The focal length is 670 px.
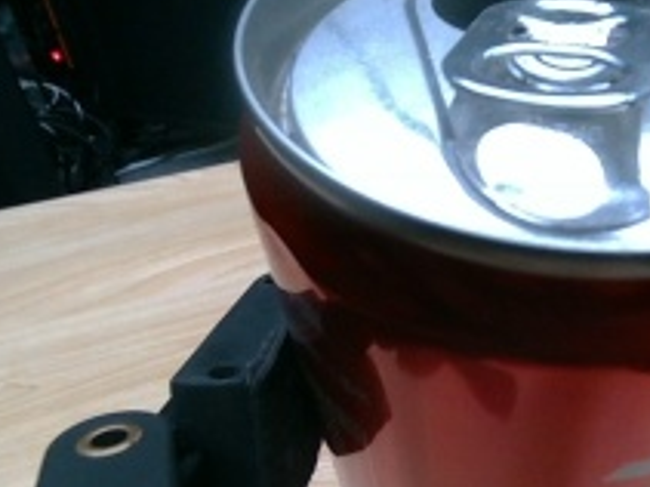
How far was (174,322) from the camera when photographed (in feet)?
1.129

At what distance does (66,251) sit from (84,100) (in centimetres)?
138.8

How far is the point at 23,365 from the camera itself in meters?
0.335

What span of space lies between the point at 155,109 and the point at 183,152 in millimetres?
128

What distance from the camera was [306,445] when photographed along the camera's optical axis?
87 millimetres

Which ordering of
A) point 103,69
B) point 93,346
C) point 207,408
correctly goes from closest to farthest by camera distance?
point 207,408 < point 93,346 < point 103,69

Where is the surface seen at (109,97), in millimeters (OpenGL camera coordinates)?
(-518, 360, -1802)

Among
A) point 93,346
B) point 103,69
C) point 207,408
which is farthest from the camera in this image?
point 103,69

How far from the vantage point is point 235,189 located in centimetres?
44.4

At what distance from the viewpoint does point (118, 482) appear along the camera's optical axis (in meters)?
0.065

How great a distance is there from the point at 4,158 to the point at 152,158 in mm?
533

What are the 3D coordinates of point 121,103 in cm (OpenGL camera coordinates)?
(-49.2, 34.7, -180.9)

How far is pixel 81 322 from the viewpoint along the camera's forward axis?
355mm

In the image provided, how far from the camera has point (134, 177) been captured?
1.712 metres

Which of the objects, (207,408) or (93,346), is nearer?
(207,408)

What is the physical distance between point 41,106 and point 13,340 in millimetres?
1295

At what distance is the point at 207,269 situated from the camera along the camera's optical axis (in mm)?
375

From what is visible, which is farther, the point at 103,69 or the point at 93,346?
the point at 103,69

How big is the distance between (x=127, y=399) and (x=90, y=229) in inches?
5.94

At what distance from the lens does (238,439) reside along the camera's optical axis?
0.074m

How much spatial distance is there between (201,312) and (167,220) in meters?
0.096

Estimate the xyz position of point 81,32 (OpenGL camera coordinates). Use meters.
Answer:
(-0.551, 0.489, -1.712)
